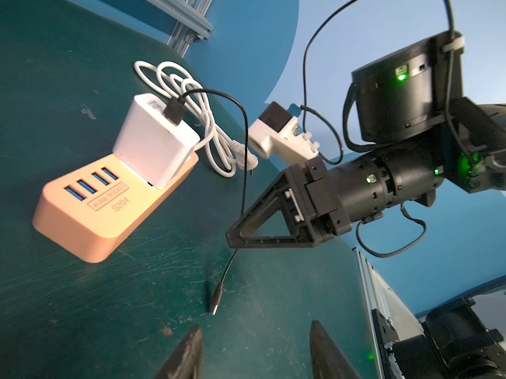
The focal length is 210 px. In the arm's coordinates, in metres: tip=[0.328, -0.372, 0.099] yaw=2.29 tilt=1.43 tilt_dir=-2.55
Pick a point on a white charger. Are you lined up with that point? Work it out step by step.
White charger: pixel (153, 146)
Where the gripper would land if it went straight down: (167, 378)
Offset right in the picture: about -0.079 m
Offset up in the picture: about 0.108 m
Picture right, in the arm's axes = (cos(yaw), sin(yaw)) = (cos(2.29), sin(2.29)) = (-0.659, 0.752)
Picture up, in the arm's axes = (-sin(yaw), cos(yaw)) = (-0.752, -0.659)
Move = offset right * picture right + offset up * picture up = -0.079 * (-0.659, 0.752) + 0.108 * (-0.752, -0.659) = (-0.029, -0.131) m
New position = tip + move = (0.328, -0.372) + (-0.029, -0.131) = (0.299, -0.503) m
Distance to move = sqrt((-0.029)^2 + (-0.131)^2) = 0.134 m
Lined up (within 0.02 m)? 0.134 >= 0.02, so no
